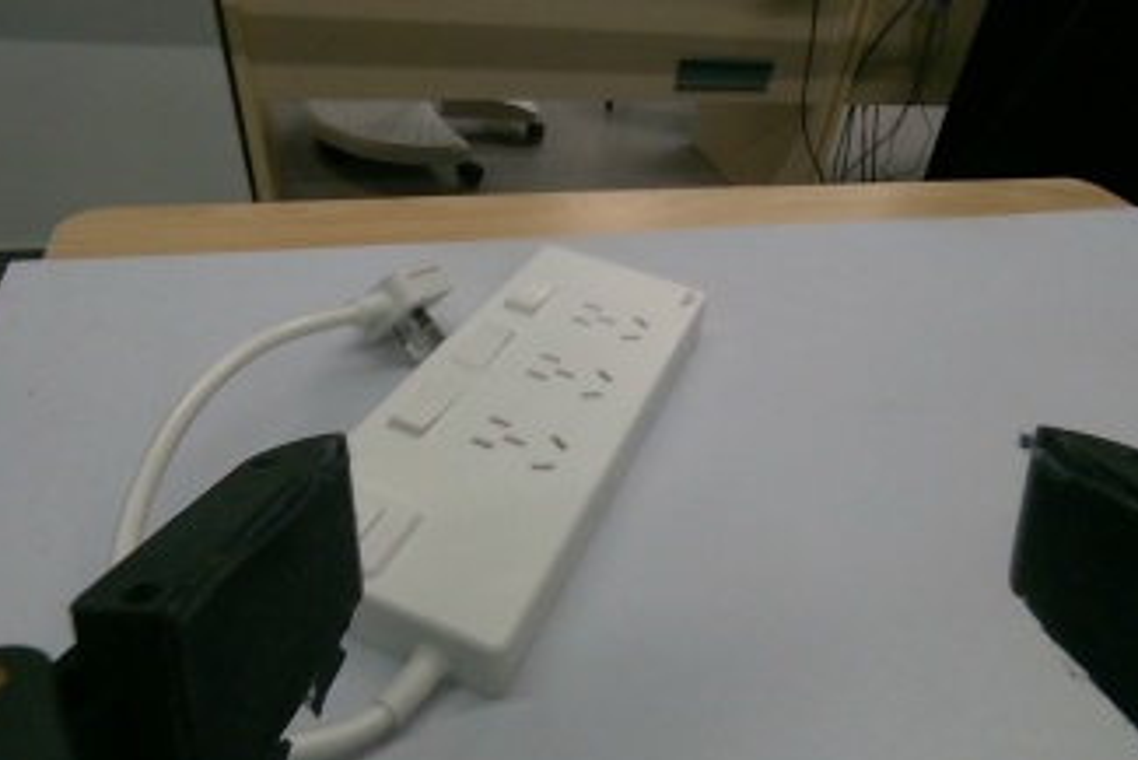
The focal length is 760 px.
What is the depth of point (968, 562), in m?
0.285
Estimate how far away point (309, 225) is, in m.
0.451
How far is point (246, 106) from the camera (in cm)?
127.0
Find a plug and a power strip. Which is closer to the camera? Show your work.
Plug: at (397, 302), depth ≈ 31.1 cm
Power strip: at (491, 453), depth ≈ 26.2 cm
Depths: 26.2 < 31.1
Closer to the camera: power strip
